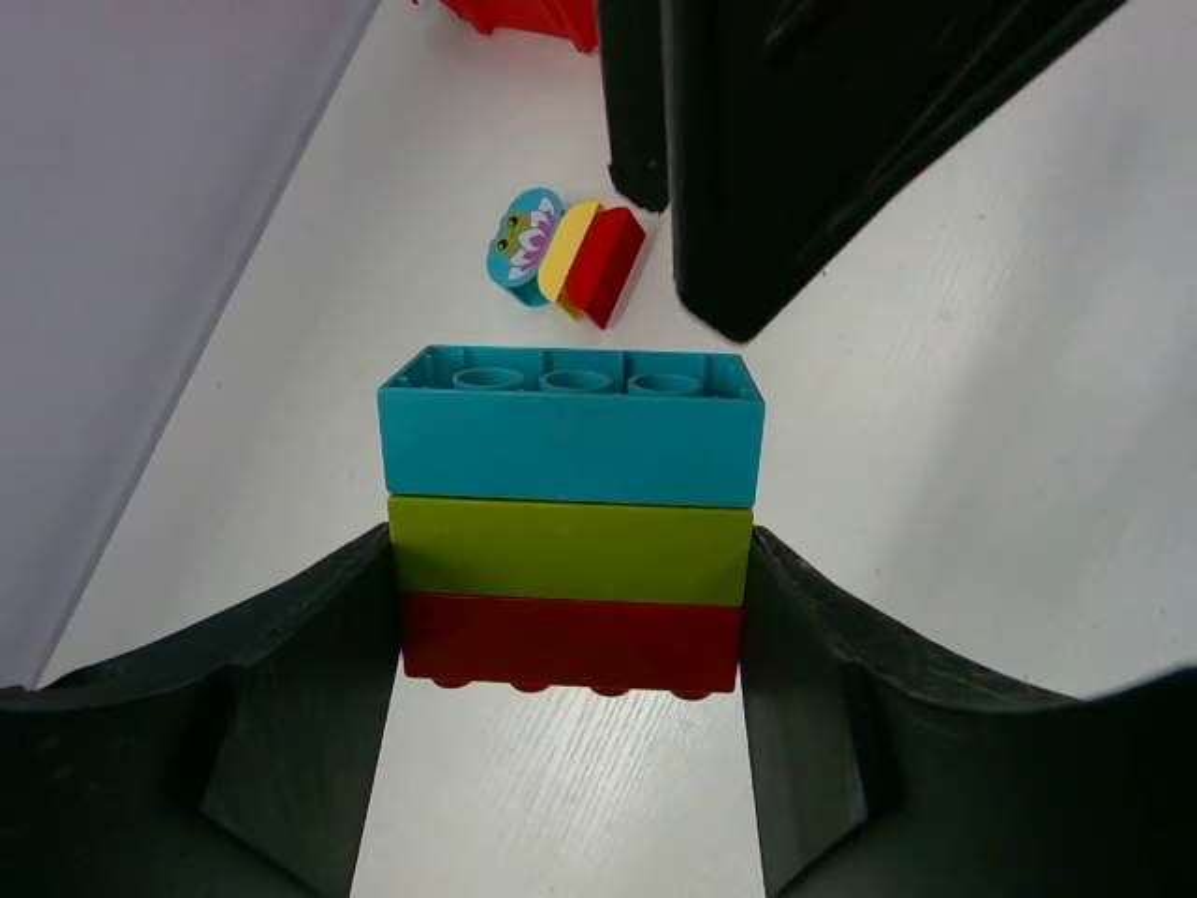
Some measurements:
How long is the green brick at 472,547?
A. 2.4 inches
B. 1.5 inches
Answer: A. 2.4 inches
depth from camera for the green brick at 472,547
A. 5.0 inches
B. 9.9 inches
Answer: A. 5.0 inches
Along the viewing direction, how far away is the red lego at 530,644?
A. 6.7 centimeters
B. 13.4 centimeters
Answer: B. 13.4 centimeters
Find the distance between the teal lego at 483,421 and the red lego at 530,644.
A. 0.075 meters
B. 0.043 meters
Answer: B. 0.043 meters
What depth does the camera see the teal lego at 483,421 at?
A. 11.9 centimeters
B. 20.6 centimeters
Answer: A. 11.9 centimeters
